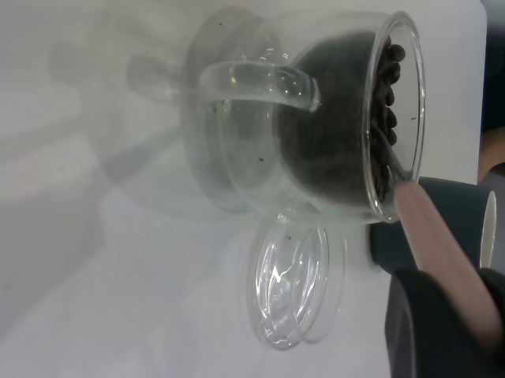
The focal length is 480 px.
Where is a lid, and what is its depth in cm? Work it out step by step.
Position in the image: (297, 279)
Endpoints: (279, 348), (312, 224)
Span in the image = √((312 - 279)² + (348 - 224)²) = 128 px
Physical span ≈ 8.6 cm
Depth = focal length · physical span / span in the image = 480 · 8.6 / 128 = 32.2 cm
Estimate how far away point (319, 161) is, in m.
0.196
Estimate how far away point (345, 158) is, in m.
0.185
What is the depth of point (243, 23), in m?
0.255
